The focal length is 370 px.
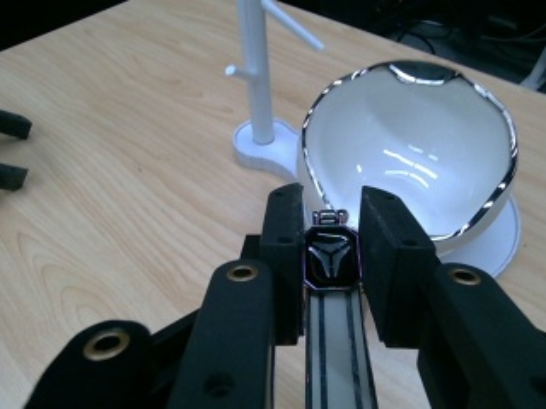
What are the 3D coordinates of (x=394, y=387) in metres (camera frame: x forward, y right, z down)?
(0.219, 0.074, 0.111)

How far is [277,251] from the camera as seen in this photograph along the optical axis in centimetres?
7.8

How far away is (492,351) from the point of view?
5.0 cm

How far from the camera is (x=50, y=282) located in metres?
0.288

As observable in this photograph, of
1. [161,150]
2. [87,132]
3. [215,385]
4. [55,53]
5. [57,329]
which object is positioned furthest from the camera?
[55,53]

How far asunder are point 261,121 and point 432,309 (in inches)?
10.99

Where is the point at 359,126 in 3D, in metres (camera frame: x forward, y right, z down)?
(0.283, 0.067, -0.060)

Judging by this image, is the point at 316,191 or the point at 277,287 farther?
the point at 316,191

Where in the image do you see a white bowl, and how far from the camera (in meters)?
[405, 161], 0.284 meters

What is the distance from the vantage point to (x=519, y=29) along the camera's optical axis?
63.23 inches

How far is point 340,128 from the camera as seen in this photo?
27.0cm

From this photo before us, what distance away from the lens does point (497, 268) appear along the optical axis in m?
0.247

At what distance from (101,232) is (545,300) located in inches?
13.31

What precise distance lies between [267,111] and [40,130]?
25.4 cm

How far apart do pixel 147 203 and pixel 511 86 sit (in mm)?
406

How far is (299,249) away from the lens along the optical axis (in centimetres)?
7.9

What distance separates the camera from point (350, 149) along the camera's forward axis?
0.919 feet

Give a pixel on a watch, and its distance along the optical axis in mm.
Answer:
(331,261), 97 mm

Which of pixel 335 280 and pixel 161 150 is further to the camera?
pixel 161 150
